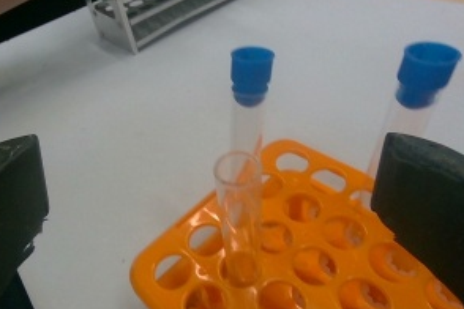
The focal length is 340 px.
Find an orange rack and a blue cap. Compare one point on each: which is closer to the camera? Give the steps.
Orange rack: pixel (343, 287), depth ≈ 14.0 cm
Blue cap: pixel (431, 59), depth ≈ 11.8 cm
Comparison: 11.8 < 14.0
Answer: blue cap
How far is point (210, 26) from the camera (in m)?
0.449
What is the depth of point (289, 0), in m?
0.461
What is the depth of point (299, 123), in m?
0.285
